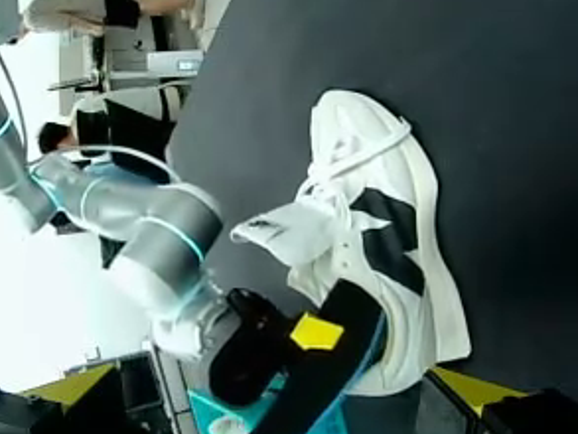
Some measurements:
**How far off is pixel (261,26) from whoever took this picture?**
0.588 meters

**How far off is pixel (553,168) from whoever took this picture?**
0.252 meters

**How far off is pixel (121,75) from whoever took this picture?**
2.987 meters

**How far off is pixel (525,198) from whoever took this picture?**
0.276 meters

